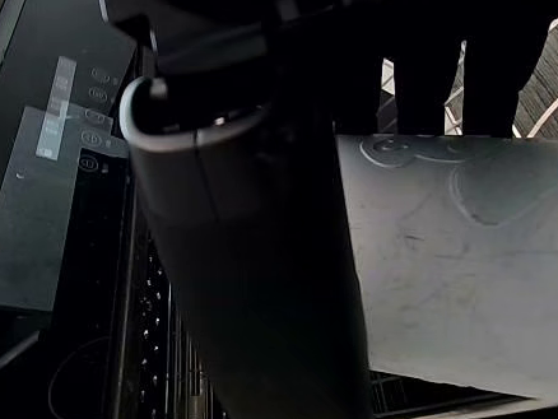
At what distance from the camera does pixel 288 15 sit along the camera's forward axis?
0.150ft

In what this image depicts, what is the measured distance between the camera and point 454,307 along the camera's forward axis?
8.3 cm

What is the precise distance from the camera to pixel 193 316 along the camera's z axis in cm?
5.8

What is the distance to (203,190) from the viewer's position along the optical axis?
4.8cm

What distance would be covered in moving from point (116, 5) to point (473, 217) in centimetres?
7.5

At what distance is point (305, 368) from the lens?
61mm

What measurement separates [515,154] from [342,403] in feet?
0.197

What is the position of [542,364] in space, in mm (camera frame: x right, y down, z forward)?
(50, 30, 78)

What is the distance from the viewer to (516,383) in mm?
80

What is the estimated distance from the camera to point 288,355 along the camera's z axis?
6.0 centimetres

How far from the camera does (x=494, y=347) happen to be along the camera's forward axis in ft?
0.265

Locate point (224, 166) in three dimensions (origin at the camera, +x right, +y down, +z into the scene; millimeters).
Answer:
(-7, -5, 47)

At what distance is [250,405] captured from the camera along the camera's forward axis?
0.215ft

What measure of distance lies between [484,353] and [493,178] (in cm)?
3.6

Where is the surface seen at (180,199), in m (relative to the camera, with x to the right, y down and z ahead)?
(-0.013, -0.001, 0.049)
